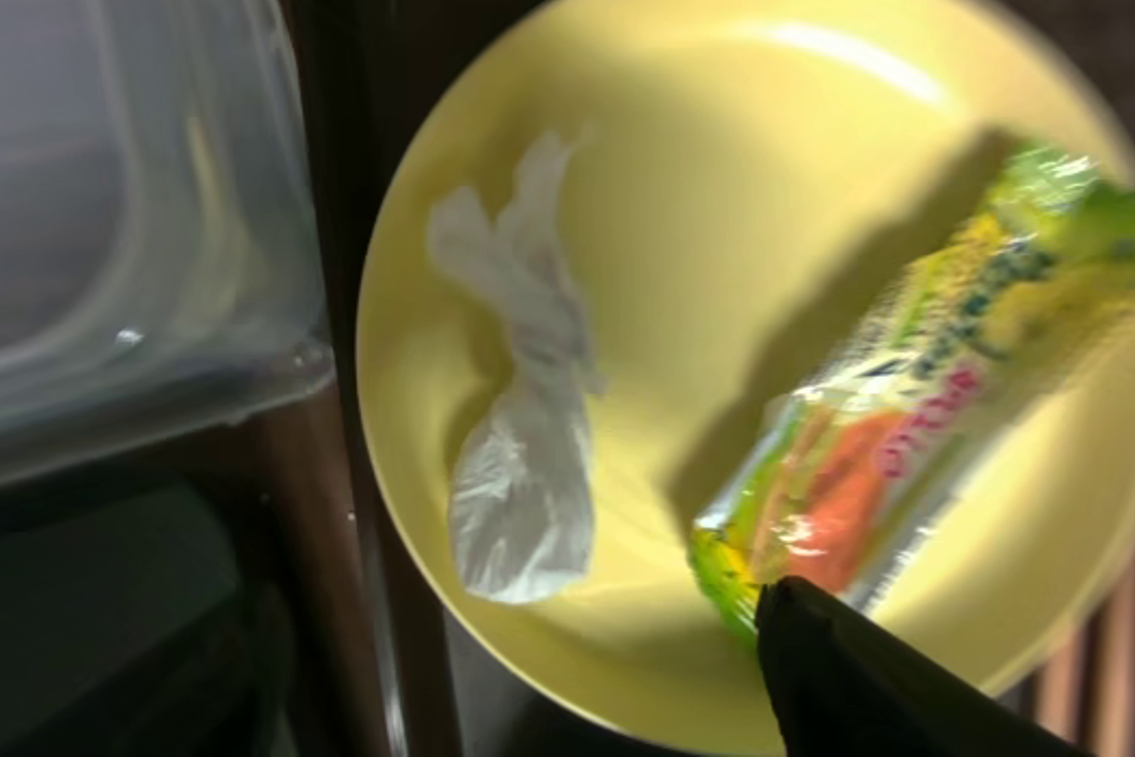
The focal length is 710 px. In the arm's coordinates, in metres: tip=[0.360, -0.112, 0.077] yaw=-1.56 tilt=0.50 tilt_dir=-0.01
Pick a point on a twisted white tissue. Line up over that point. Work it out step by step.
Twisted white tissue: pixel (519, 500)
Where the gripper would land: (510, 537)
Gap right in the picture ≈ 0.002 m
Gap up in the picture ≈ 0.007 m
Picture right, in the arm's axes = (cos(yaw), sin(yaw)) = (cos(-1.56), sin(-1.56)) = (0.011, -1.000)
Picture up, in the arm's axes = (-sin(yaw), cos(yaw)) = (1.000, 0.011)
Move = gap right · picture right + gap up · picture up = 0.002 · (0.011, -1.000) + 0.007 · (1.000, 0.011) = (0.007, -0.002) m
Target = tip + move = (0.360, -0.112) + (0.007, -0.002) = (0.367, -0.114) m
Distance to move = √(0.007² + (-0.002)²) = 0.007 m
Already lined up (within 0.02 m)? 0.007 < 0.02, so yes
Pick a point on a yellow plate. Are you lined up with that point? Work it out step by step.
Yellow plate: pixel (775, 104)
Where the gripper would land: (510, 537)
Gap right in the picture ≈ 0.065 m
Gap up in the picture ≈ 0.103 m
Picture right, in the arm's axes = (cos(yaw), sin(yaw)) = (cos(-1.56), sin(-1.56)) = (0.011, -1.000)
Picture up, in the arm's axes = (-sin(yaw), cos(yaw)) = (1.000, 0.011)
Move = gap right · picture right + gap up · picture up = 0.065 · (0.011, -1.000) + 0.103 · (1.000, 0.011) = (0.104, -0.064) m
Target = tip + move = (0.360, -0.112) + (0.104, -0.064) = (0.464, -0.176) m
Distance to move = √(0.104² + (-0.064)²) = 0.122 m
Lined up (within 0.02 m)? 0.122 ≥ 0.02, so no
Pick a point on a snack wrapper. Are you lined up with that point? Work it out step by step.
Snack wrapper: pixel (976, 334)
Where the gripper would land: (510, 537)
Gap right in the picture ≈ 0.110 m
Gap up in the picture ≈ 0.046 m
Picture right, in the arm's axes = (cos(yaw), sin(yaw)) = (cos(-1.56), sin(-1.56)) = (0.011, -1.000)
Picture up, in the arm's axes = (-sin(yaw), cos(yaw)) = (1.000, 0.011)
Move = gap right · picture right + gap up · picture up = 0.110 · (0.011, -1.000) + 0.046 · (1.000, 0.011) = (0.047, -0.109) m
Target = tip + move = (0.360, -0.112) + (0.047, -0.109) = (0.407, -0.221) m
Distance to move = √(0.047² + (-0.109)²) = 0.119 m
Lined up (within 0.02 m)? 0.119 ≥ 0.02, so no
